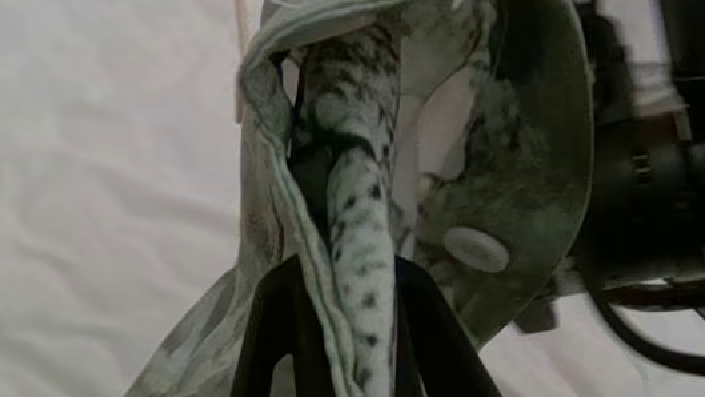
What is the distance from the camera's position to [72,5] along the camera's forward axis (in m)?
0.73

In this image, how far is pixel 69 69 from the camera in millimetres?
667

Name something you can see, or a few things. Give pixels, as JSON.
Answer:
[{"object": "shirt", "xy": [345, 137]}]

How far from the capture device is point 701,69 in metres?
0.28

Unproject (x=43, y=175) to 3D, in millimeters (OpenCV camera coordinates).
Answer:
(-207, -16, 574)

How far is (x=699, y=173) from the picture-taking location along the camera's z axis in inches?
11.20

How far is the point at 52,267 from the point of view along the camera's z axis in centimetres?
51.7

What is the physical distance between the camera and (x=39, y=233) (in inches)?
21.04

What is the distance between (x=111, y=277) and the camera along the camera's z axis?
52.2 centimetres

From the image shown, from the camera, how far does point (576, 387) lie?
1.861 ft

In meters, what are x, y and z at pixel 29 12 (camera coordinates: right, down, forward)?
(-0.262, -0.150, 0.710)
